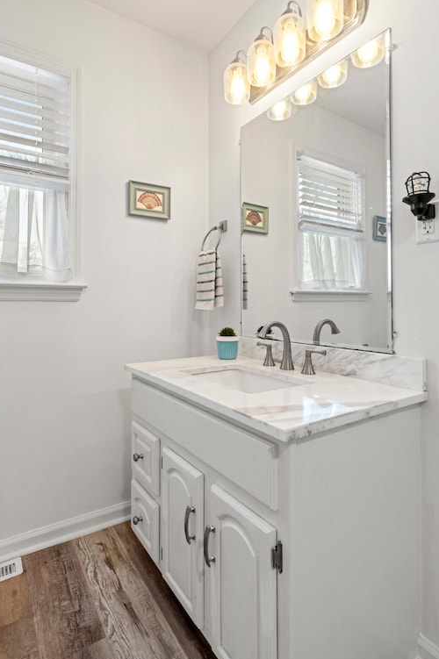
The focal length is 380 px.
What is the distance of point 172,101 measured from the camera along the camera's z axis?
201cm

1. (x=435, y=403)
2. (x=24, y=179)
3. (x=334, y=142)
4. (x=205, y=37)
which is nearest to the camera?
(x=435, y=403)

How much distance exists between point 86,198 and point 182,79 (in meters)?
0.91

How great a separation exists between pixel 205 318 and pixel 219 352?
439 mm

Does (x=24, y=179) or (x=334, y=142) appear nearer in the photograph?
(x=334, y=142)

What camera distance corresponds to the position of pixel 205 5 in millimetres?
1755

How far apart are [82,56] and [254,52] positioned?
0.83 metres

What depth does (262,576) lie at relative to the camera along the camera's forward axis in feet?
3.01

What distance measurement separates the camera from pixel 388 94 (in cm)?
118

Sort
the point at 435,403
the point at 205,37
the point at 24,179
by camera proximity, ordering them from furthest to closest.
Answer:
the point at 205,37 > the point at 24,179 > the point at 435,403

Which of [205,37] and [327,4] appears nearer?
[327,4]

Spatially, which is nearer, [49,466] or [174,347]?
[49,466]

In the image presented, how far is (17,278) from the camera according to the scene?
166cm

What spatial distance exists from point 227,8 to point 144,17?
43 centimetres

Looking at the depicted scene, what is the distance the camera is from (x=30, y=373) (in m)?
1.70

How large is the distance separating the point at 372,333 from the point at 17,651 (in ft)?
4.97

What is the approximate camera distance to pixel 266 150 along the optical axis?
1.71m

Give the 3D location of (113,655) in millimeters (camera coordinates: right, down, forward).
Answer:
(-323, 993, 1223)

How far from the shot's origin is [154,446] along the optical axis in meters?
1.46

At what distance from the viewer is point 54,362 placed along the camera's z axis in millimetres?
1752

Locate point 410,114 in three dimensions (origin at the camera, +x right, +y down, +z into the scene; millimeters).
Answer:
(589, -664, 1135)

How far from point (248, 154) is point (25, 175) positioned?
103 cm

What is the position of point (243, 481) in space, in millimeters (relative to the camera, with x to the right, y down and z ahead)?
(60, 373, 966)
